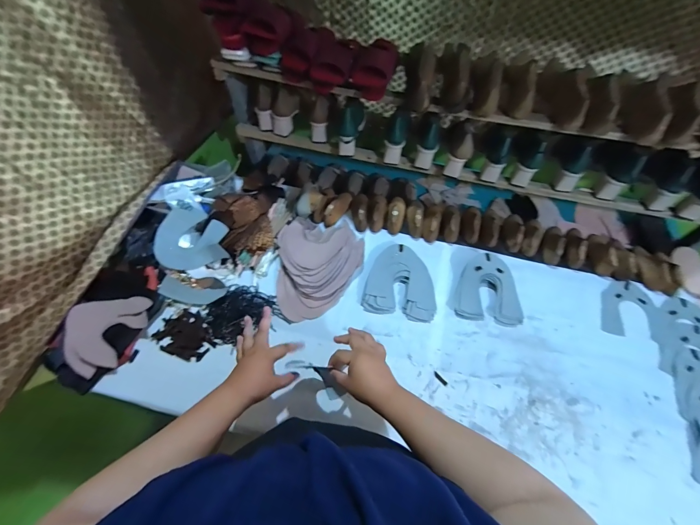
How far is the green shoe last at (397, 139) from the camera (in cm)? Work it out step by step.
Edge pixels: (403, 108), (387, 164)
Physical size ≈ 16.4 cm
Size in pixels = √((403 - 387)² + (164 - 108)²) = 58 px
Focal length ≈ 310 px
Distance from the camera = focal length × physical size / size in pixels = 310 × 16.4 / 58 = 87.7 cm
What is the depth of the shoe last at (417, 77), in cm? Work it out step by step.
Edge pixels: (422, 42), (415, 112)
Physical size ≈ 17.3 cm
Size in pixels = √((422 - 415)² + (112 - 42)²) = 70 px
Distance from the camera = focal length × physical size / size in pixels = 310 × 17.3 / 70 = 76.6 cm
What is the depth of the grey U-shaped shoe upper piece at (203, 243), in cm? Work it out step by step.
Edge pixels: (153, 252), (227, 253)
Physical size ≈ 20.1 cm
Size in pixels = √((227 - 153)² + (253 - 252)²) = 74 px
Distance from the camera = focal length × physical size / size in pixels = 310 × 20.1 / 74 = 84.2 cm
